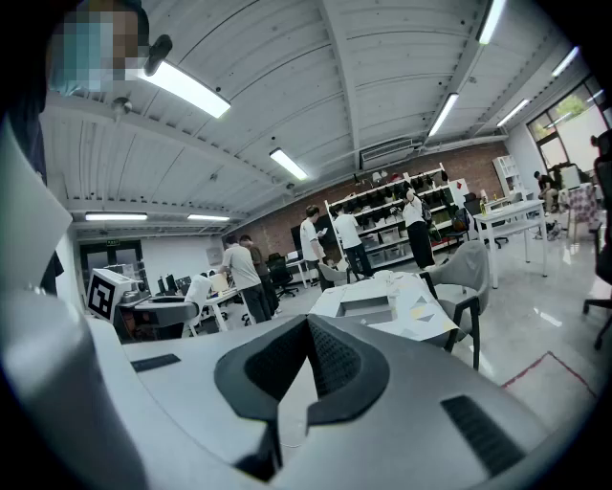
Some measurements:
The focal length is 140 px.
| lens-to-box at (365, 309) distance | 67 cm |
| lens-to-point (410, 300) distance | 59 cm |
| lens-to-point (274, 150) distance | 195 cm |
